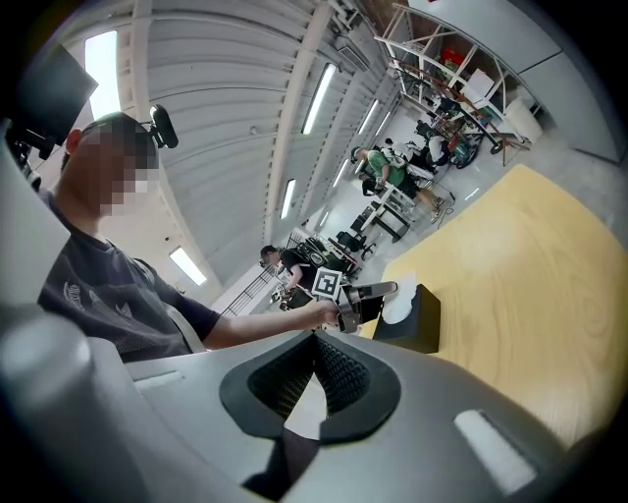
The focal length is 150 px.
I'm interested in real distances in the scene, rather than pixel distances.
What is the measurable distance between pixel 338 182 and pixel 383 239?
275.9cm

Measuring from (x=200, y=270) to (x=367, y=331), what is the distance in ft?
10.090

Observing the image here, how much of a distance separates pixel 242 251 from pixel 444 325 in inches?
164.71

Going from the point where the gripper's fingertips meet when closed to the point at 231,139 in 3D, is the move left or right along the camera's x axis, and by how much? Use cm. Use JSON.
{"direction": "left", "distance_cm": 108.3}

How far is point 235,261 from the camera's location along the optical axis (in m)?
3.810

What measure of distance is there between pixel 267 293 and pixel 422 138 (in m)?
8.039

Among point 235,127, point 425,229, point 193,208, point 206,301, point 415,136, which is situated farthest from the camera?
point 415,136

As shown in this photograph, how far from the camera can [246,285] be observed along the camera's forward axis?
4.593 m

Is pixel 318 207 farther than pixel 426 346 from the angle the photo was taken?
Yes

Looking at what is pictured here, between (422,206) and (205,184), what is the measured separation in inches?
155.47

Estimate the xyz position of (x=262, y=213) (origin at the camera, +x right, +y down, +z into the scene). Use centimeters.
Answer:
(-126.8, -98.0, 347.6)

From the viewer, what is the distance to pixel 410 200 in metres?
3.091

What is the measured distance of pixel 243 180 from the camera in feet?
7.380

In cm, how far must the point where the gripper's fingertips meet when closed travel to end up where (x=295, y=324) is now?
27.5

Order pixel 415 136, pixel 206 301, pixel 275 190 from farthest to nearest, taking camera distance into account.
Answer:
pixel 415 136
pixel 206 301
pixel 275 190

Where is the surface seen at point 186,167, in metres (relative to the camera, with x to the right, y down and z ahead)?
(-1.495, -1.013, 1.283)

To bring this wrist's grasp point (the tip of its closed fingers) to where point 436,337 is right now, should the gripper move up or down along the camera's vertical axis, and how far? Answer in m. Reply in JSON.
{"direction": "down", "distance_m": 0.101}

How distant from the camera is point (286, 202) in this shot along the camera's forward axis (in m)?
3.425

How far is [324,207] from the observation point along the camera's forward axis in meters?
5.126

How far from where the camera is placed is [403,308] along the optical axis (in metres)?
0.256

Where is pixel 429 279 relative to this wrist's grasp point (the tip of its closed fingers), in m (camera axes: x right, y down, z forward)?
(0.321, 0.018, 0.237)

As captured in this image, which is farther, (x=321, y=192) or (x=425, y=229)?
(x=321, y=192)

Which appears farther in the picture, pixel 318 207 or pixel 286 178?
pixel 318 207

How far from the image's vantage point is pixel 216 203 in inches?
81.74

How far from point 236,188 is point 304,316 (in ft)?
8.556

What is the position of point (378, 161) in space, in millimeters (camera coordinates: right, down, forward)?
(891, -1278, 1781)

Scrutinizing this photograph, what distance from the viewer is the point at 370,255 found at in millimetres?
3970
